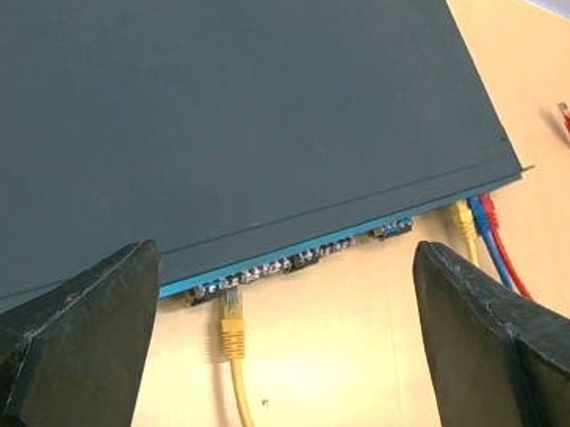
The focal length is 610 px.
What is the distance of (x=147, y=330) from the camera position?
0.146m

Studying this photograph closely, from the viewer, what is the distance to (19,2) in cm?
30.8

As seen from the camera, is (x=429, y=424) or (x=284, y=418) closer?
(x=284, y=418)

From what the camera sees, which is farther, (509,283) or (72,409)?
(509,283)

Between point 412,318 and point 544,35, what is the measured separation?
15.62 inches

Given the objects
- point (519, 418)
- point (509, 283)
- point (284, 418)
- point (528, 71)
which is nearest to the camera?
point (519, 418)

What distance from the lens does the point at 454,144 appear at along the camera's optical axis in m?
0.448

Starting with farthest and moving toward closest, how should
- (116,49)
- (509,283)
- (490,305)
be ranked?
(509,283) → (116,49) → (490,305)

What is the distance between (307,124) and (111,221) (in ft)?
0.461

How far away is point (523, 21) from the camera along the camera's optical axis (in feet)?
2.087

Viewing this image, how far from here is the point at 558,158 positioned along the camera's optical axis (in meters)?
0.585

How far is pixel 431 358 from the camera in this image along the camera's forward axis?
13.5 cm

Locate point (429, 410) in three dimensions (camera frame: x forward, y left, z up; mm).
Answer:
(414, -98, -133)

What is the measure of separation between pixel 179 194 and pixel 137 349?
0.192 m

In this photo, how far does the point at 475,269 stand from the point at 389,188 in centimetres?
28.5

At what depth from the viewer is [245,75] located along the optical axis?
14.47 inches

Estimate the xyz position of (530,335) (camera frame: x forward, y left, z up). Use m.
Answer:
(0.086, -0.035, -0.017)

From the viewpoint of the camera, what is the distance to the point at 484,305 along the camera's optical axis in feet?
0.322

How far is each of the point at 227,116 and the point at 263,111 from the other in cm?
2.5

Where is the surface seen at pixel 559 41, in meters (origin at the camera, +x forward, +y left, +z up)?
(0.661, -0.307, 0.192)

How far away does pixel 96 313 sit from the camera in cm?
11.0

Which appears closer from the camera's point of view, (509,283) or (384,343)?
(384,343)

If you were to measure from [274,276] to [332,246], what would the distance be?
42mm
